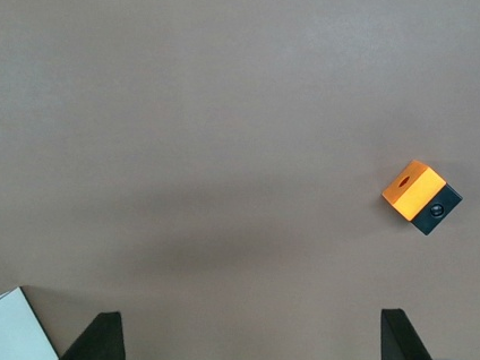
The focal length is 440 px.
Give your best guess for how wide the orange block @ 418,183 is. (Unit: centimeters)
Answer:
It's about 7.0 cm across.
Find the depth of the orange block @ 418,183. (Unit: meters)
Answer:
Estimated at 0.583 m.
